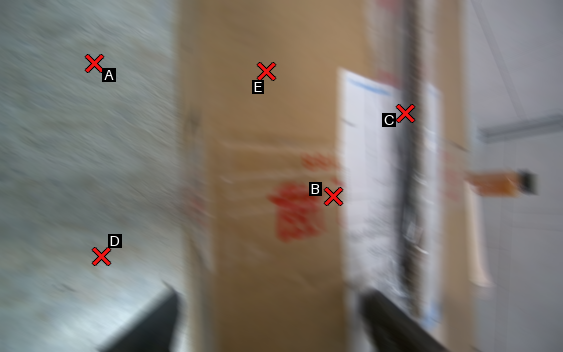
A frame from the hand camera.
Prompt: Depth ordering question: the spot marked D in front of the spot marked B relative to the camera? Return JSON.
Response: {"estimate": false}

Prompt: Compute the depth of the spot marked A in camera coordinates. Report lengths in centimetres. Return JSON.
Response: {"estimate_cm": 14.1}

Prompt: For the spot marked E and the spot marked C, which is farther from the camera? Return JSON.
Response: {"estimate": "spot marked C"}

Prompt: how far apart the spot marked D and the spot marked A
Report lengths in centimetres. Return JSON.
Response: {"estimate_cm": 13.0}

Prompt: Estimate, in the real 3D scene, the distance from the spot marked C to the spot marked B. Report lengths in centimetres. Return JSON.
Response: {"estimate_cm": 6.8}

